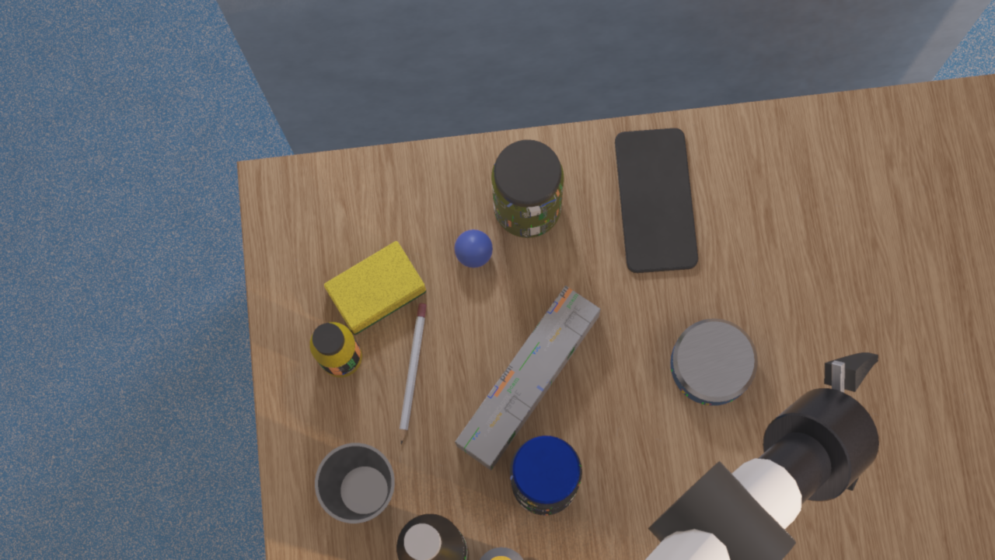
> Can you tell me whether the spot at (x=633, y=66) or the ball at (x=473, y=248) is closer to the camera? Answer in a sentence.
The ball at (x=473, y=248) is closest.
> From the camera, how far is the bottle at (x=336, y=349)? Answer in a sentence.
I'd say 1.33 m.
> Estimate the camera's range to the spot at (x=646, y=131). Tell me briefly.
Around 1.47 m.
> How far from the camera would you say the cup at (x=354, y=483) is? Tell me briefly.
Roughly 1.40 m from the viewpoint.
> Could you estimate how far the spot at (x=676, y=224) is from the camera? Tell me briefly.
Roughly 1.45 m.
